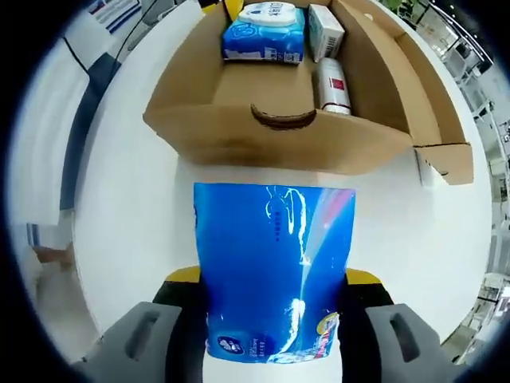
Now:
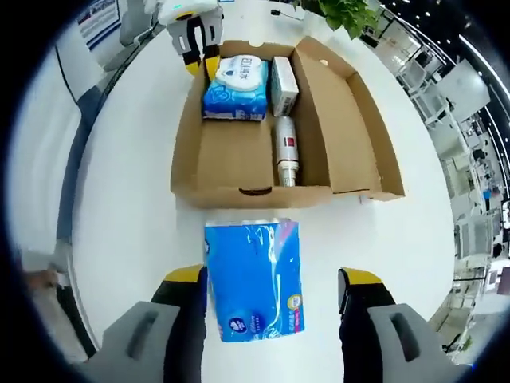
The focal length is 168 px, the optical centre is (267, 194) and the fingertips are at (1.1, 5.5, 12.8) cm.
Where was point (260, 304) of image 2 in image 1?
[270, 322]
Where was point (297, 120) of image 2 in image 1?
[345, 64]
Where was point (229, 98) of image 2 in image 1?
[256, 33]
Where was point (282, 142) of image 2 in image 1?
[326, 83]
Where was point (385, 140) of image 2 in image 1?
[448, 108]
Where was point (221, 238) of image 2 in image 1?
[219, 201]
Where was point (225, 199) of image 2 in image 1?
[233, 142]
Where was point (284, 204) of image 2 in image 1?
[331, 164]
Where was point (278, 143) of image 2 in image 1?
[321, 87]
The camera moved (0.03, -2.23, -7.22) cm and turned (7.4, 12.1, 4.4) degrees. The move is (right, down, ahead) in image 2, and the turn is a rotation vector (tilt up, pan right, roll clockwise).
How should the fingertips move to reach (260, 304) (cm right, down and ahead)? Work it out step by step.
Same point in image 1: (270, 322)
Lens distortion: large, but it mostly cancels out here
With the camera's turn undone = (270, 322) rotated by (-7.4, -12.1, -4.4) degrees = (244, 363)
Shift in y = 363 - 304 = 59 px
Pixels from centre = 363 - 194 = 169 px
Depth = (focal length × move down - pixels from centre × move ahead) / shift = (168 × (-2.23) - 169 × (-7.22)) / 59 = (-374.64 - (-1220.18)) / 59 = 845.54 / 59 = 14.3 cm
Right of the camera ≈ -0.7 cm
Down from the camera ≈ 11.0 cm
Offset = (right, down, depth) - fingertips = (-0.7, 11.0, 14.3) - (1.1, 5.5, 12.8) = (-1.8, 5.5, 1.5) cm
Is that point where the fingertips would close? no
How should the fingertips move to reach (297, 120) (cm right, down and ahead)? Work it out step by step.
Same point in image 1: (345, 64)
Lens distortion: too large to triangulate
Depth ≈ 23.2 cm
Right of the camera ≈ 4.6 cm
Down from the camera ≈ -11.2 cm
Offset = (right, down, depth) - fingertips = (4.6, -11.2, 23.2) - (1.1, 5.5, 12.8) = (3.5, -16.7, 10.4) cm
Is that point where the fingertips would close? no
